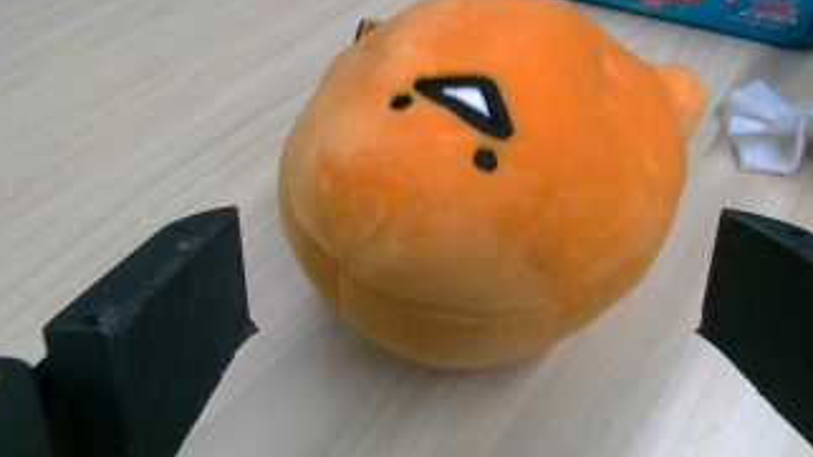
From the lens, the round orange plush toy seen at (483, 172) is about 5.2 inches away.
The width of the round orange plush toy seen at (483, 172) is 4.1 inches.
